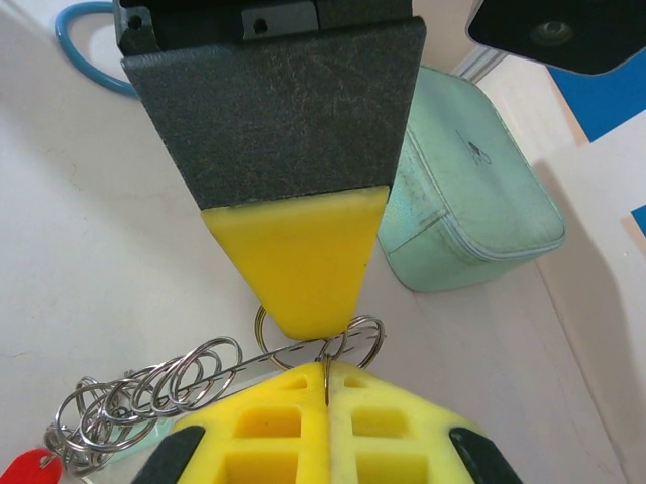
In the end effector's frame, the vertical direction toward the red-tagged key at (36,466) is down.
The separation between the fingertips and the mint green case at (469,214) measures 31.1 centimetres.
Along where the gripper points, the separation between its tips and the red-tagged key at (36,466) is 4.9 centimetres.
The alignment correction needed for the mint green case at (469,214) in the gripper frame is 13.4 centimetres right and 7.0 centimetres down.
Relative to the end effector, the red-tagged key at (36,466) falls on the left.
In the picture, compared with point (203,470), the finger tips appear higher.
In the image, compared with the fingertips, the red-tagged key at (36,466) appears lower.
